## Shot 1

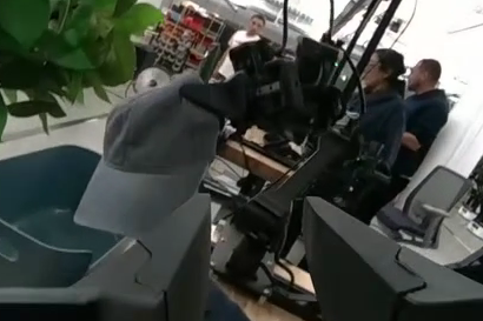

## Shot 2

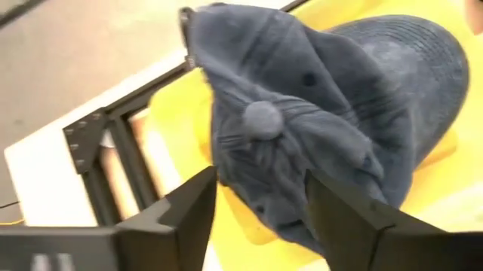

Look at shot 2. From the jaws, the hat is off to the right as seen in the photo.
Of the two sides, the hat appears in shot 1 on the left.
